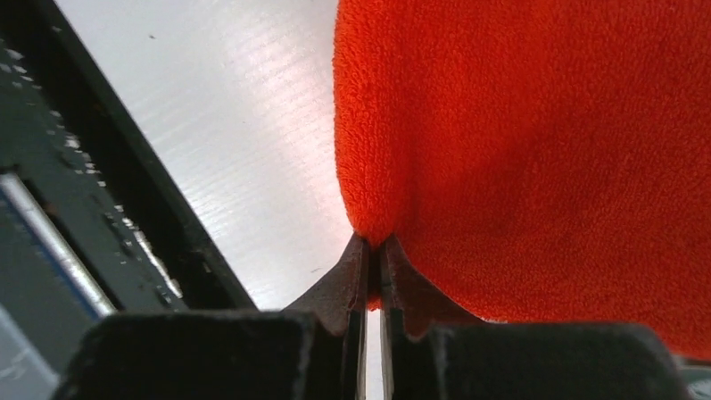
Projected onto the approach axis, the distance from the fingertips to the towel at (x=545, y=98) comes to 2 cm.
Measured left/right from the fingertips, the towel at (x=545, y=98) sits 5 cm right.
